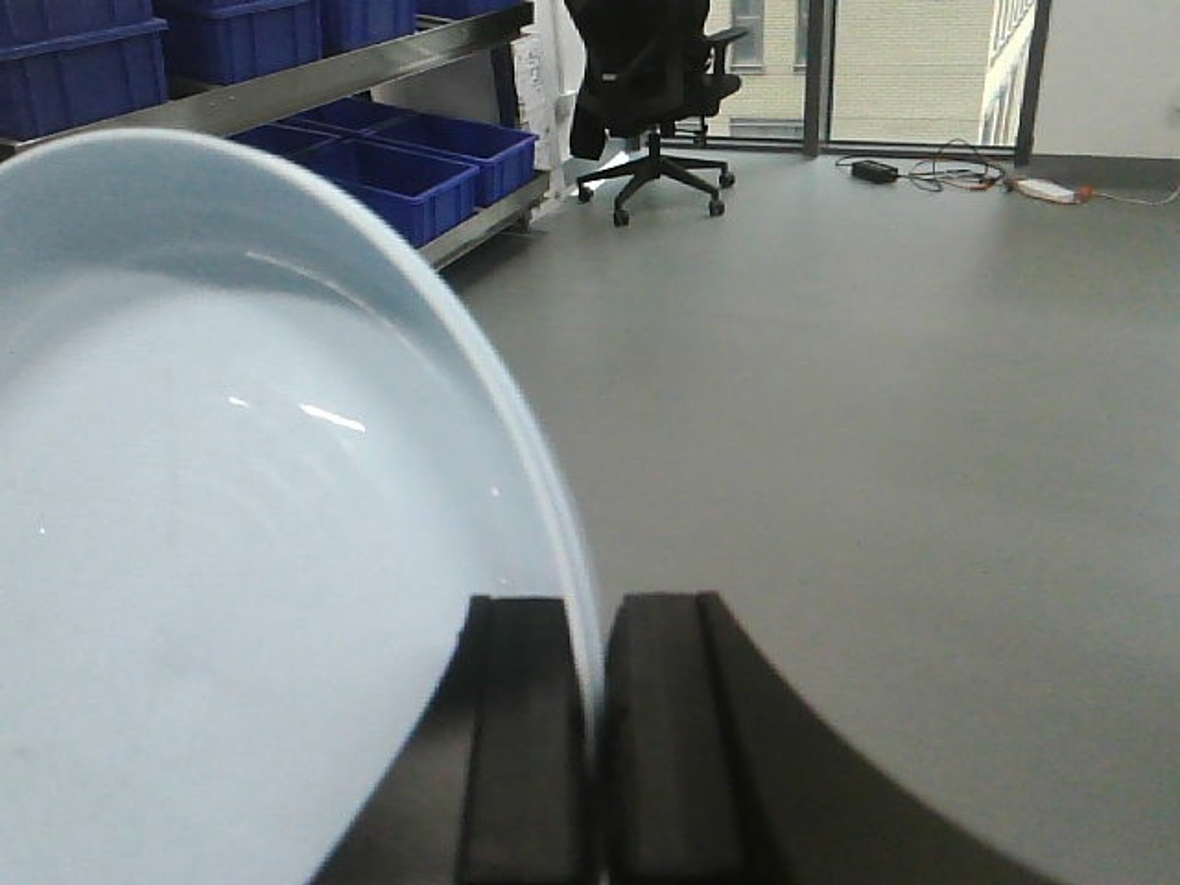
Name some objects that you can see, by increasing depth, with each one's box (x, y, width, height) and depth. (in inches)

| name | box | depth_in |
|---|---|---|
| blue plastic crate | [0, 18, 168, 122] | 60.1 |
| blue plastic crate | [157, 0, 166, 85] | 73.2 |
| metal shelf rack | [0, 2, 548, 265] | 73.9 |
| blue plastic crate | [297, 140, 181, 107] | 99.3 |
| blue plastic crate | [374, 114, 164, 92] | 114.4 |
| black office chair | [566, 0, 181, 227] | 124.7 |
| white power strip | [1009, 179, 84, 26] | 126.7 |
| black power adapter | [850, 160, 50, 24] | 140.0 |

